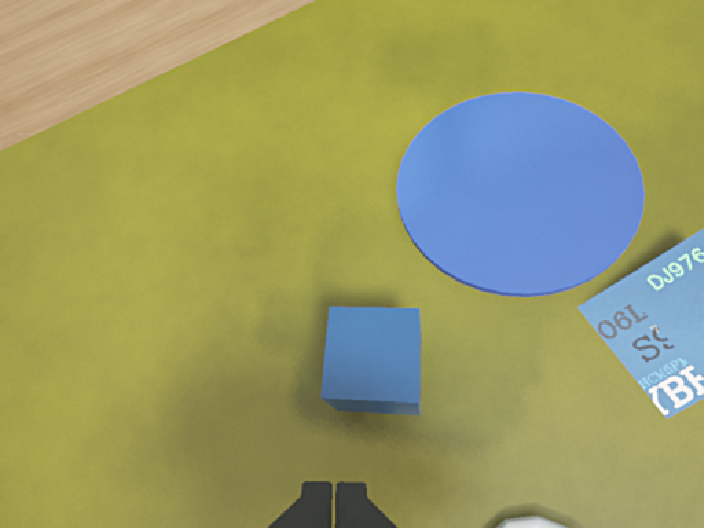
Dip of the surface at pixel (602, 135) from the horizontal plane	0°
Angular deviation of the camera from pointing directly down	26°
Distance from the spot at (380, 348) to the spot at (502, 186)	10 cm
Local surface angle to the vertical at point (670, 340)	76°
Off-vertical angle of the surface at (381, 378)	90°
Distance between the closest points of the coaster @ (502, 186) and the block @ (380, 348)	3 cm
